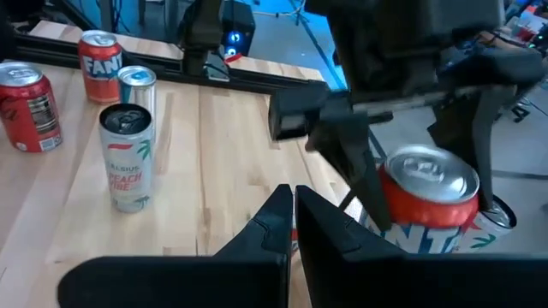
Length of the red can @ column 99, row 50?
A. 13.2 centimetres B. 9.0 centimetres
A.
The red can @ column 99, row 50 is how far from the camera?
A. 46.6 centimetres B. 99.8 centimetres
A.
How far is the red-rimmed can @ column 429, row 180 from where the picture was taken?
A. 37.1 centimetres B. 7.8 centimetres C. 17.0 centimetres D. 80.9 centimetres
C.
